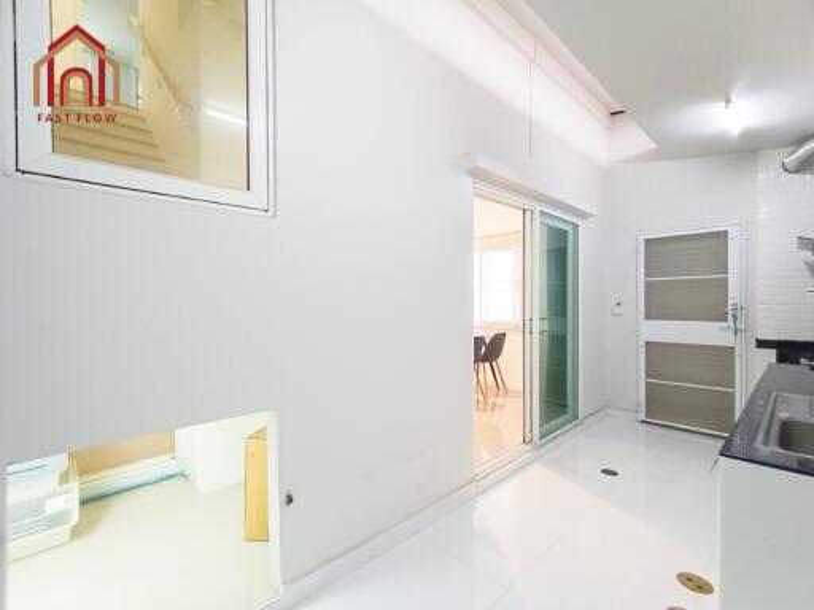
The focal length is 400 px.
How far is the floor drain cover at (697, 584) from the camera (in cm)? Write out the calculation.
Opposite edges: (676, 574), (713, 592)
Actual size ≈ 19.8 cm
Size in the image = √((713 − 676)² + (592 − 574)²) = 41 px
Depth = focal length × actual size ÷ size in the image = 400 × 19.8 ÷ 41 = 193.2 cm
